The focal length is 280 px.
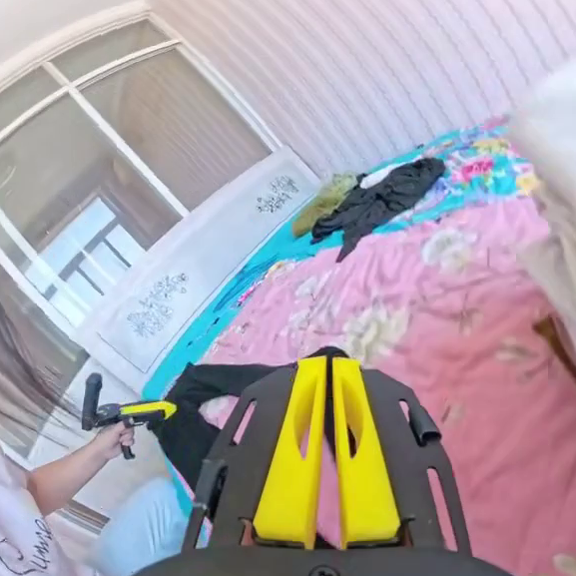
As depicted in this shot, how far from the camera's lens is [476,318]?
1.096ft

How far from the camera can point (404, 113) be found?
4.650 ft

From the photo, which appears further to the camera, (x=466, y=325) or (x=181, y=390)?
(x=181, y=390)

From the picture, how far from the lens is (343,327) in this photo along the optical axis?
1.836 ft

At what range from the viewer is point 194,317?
1.561 metres

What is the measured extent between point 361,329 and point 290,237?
117.5 cm

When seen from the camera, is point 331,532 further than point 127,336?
No

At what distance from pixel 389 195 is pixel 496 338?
0.752 metres

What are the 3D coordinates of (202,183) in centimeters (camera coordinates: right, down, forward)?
(-59.1, -73.4, 188.6)

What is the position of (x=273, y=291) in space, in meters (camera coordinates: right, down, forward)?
(-0.053, 0.012, 0.991)

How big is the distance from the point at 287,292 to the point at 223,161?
59.49 inches

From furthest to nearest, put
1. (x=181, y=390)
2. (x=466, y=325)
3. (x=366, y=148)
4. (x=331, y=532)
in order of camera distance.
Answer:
1. (x=366, y=148)
2. (x=181, y=390)
3. (x=466, y=325)
4. (x=331, y=532)

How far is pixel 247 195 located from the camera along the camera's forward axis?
186.9 centimetres

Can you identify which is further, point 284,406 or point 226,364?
point 226,364

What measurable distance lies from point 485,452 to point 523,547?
101 mm

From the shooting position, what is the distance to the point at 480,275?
15.03 inches

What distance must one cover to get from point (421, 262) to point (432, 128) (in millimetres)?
1346

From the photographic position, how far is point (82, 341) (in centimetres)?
126.3

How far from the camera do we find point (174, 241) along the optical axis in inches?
62.83

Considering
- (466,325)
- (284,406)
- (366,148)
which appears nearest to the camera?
(284,406)

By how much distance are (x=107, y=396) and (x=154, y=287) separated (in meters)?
0.657

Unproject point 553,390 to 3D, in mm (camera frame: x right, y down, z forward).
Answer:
(269, 87, 188)

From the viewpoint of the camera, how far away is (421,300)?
444mm
